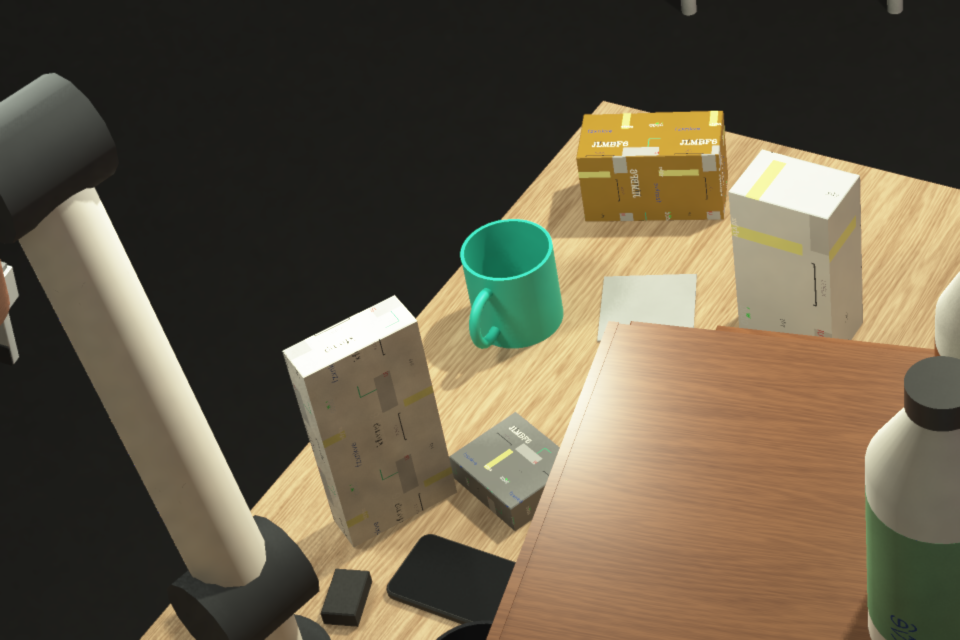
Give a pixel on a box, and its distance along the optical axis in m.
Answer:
(507,468), 1.621 m

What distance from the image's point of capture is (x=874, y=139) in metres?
3.289

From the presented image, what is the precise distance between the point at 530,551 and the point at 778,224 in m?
0.727

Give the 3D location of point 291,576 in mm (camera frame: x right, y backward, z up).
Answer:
(-139, -1421, -188)

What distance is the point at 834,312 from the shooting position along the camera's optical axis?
1654mm

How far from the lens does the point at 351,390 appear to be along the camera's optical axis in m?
1.518

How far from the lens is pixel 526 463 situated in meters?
1.622

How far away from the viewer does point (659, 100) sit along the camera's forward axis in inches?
136.14

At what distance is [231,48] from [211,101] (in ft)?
0.560

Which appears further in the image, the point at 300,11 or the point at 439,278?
the point at 300,11

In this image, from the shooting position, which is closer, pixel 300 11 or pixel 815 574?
pixel 815 574

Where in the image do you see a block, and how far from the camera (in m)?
(346, 597), 1.561 m

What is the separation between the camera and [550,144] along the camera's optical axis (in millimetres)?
3412

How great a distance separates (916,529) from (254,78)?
3.016 m

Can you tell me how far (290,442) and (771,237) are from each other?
1.465 metres

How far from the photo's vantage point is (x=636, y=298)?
179.0cm

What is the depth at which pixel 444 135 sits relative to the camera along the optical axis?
3.477 m

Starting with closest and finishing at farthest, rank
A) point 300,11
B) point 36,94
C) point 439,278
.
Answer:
point 36,94
point 439,278
point 300,11

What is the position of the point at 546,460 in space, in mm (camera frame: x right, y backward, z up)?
(56, -1621, -118)
